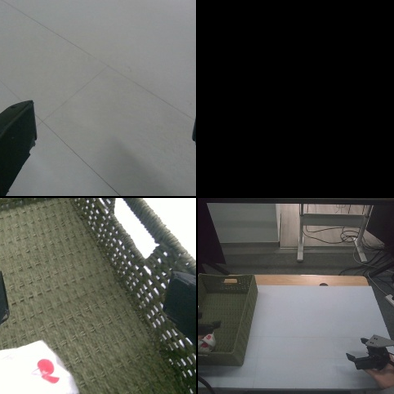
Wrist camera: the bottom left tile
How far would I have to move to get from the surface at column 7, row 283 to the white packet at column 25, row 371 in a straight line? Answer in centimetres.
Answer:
Straight line: 12.9 centimetres.
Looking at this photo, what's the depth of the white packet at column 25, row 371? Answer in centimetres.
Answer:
Roughly 14.7 centimetres from the viewpoint.
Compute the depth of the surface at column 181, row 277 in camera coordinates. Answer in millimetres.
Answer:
Close to 87 millimetres.
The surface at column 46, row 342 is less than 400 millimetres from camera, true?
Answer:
Yes.
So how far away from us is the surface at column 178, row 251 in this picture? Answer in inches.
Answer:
Somewhere near 6.1 inches.
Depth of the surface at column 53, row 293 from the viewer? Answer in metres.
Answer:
0.233 metres.
